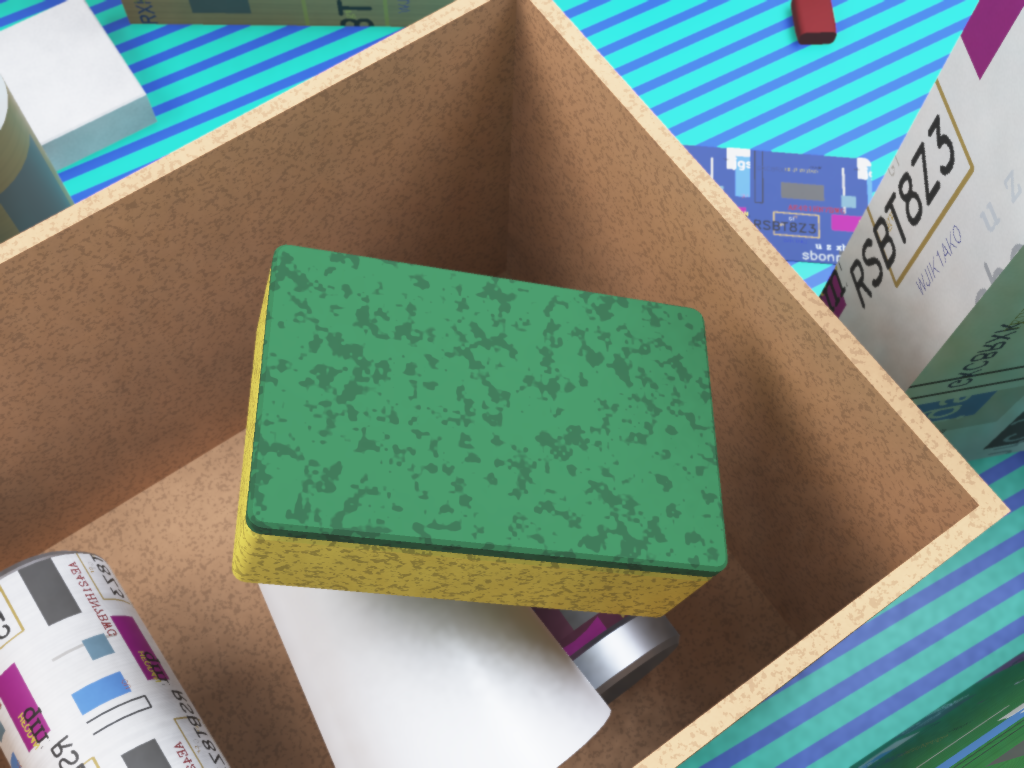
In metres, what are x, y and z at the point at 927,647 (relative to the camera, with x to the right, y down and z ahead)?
(0.152, 0.096, 0.445)

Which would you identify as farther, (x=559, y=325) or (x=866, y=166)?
(x=866, y=166)

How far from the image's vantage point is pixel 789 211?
0.518 metres

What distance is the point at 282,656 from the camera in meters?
0.436

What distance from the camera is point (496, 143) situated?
413mm

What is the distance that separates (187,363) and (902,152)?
0.235 m

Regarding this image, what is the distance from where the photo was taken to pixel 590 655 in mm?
378

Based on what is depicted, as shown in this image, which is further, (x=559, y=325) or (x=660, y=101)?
(x=660, y=101)

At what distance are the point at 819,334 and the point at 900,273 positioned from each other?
0.078m

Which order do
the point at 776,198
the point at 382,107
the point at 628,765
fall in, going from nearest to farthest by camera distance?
1. the point at 382,107
2. the point at 628,765
3. the point at 776,198

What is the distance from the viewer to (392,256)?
1.417ft

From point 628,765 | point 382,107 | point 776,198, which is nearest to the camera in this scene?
point 382,107

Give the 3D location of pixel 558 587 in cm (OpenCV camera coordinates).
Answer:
(1.1, 5.0, 29.8)

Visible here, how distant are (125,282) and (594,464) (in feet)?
0.490

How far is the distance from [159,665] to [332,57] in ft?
0.954

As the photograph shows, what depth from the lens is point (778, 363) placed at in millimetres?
337

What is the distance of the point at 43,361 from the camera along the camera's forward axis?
35.3 centimetres

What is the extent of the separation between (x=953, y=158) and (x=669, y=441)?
0.369 feet

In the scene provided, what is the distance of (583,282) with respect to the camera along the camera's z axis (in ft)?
1.419

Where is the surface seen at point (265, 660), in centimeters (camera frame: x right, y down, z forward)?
(-8.8, 9.9, 43.5)

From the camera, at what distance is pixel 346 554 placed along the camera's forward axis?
0.277 m

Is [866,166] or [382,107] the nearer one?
[382,107]

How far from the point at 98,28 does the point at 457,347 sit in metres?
0.316
